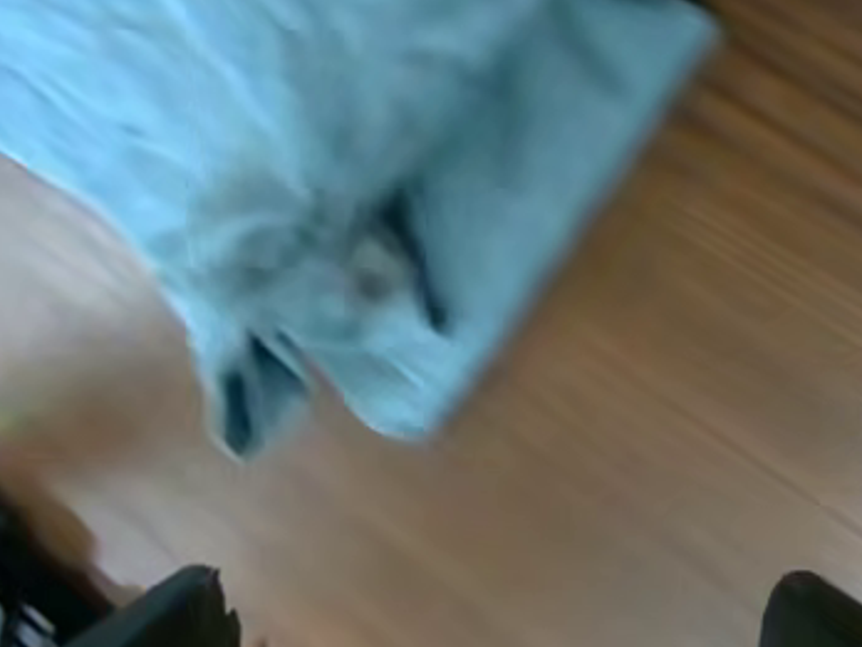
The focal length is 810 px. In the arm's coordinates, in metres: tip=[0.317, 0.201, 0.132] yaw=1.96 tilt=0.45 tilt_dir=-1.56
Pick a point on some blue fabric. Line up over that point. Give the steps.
Blue fabric: pixel (258, 48)
Going straight down, the gripper lands at: (711, 318)
Error right in the image ≈ -0.114 m
Error up in the image ≈ 0.070 m
Image right, in the arm's axes = (cos(yaw), sin(yaw)) = (cos(1.96), sin(1.96)) = (-0.379, 0.925)
Image up, in the arm's axes = (-sin(yaw), cos(yaw)) = (-0.925, -0.379)
Move = error right × image right + error up × image up = -0.114 × (-0.379, 0.925) + 0.070 × (-0.925, -0.379) = (-0.022, -0.132) m
Target = tip + move = (0.317, 0.201) + (-0.022, -0.132) = (0.295, 0.069) m
Length of the move = √((-0.022)² + (-0.132)²) = 0.134 m
Already lined up (within 0.02 m)? 0.134 ≥ 0.02, so no
